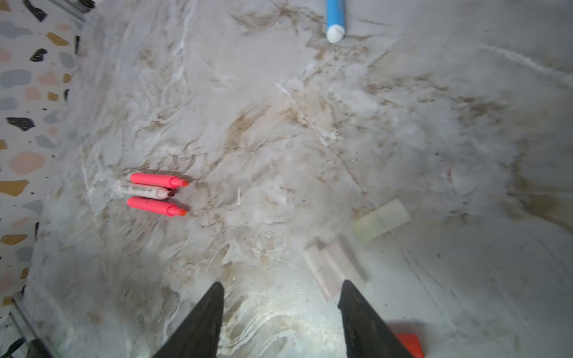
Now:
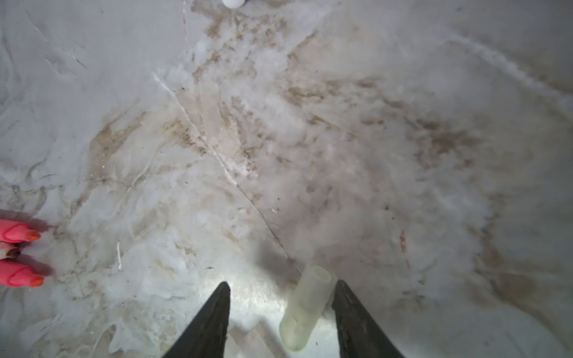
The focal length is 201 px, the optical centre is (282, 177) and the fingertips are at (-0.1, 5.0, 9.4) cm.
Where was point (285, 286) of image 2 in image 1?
[358, 211]
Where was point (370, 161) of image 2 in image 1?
[424, 125]
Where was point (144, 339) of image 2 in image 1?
[249, 254]
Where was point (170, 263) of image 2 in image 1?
[275, 199]
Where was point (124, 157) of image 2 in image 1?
[251, 133]
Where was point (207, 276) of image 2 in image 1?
[301, 206]
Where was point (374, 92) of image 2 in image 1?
[427, 82]
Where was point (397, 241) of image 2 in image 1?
[445, 176]
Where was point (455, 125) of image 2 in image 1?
[487, 98]
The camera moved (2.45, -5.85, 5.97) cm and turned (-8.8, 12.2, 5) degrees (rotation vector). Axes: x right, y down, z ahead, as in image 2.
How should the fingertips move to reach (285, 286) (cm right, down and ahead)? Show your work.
Match in image 1: (358, 211)
Lens distortion: small
Without the rotation = (358, 211) rotated by (8.8, -12.2, -5) degrees = (313, 174)
Shift in y = 174 - 286 = -112 px
Pixels from centre = 174 - 177 = -3 px
Depth = (focal length * move down - pixels from centre * move ahead) / shift = (201 * (-5.85) - (-3) * 5.97) / (-112) = (-1175.85 - (-17.91)) / (-112) = -1157.94 / (-112) = 10.3 cm
Right of the camera ≈ 0.2 cm
Down from the camera ≈ 5.2 cm
From the fingertips = (right, down, depth) - fingertips = (0.2, 5.2, 10.3) - (-0.1, 5.0, 9.4) = (0.3, 0.2, 0.9) cm
Would the fingertips close on that exact spot? maybe
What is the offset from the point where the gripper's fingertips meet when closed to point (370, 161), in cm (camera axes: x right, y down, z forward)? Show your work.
Match in image 1: (424, 125)
Lens distortion: small
Without the rotation = (424, 125) rotated by (8.8, -12.2, -5) degrees = (367, 89)
Shift in y = 89 - 161 = -72 px
Pixels from centre = 89 - 177 = -88 px
Depth = (focal length * move down - pixels from centre * move ahead) / shift = (201 * (-5.85) - (-88) * 5.97) / (-72) = (-1175.85 - (-525.36)) / (-72) = -650.49 / (-72) = 9.0 cm
Right of the camera = (x - centre x) * depth / focal length = (370 - 282) * 9.0 / 201 = 3.9 cm
Down from the camera = (y - centre y) * depth / focal length = (161 - 177) * 9.0 / 201 = -0.7 cm
From the fingertips = (right, down, depth) - fingertips = (3.9, -0.7, 9.0) - (-0.1, 5.0, 9.4) = (4.0, -5.7, -0.4) cm
Would the fingertips close on that exact spot? no
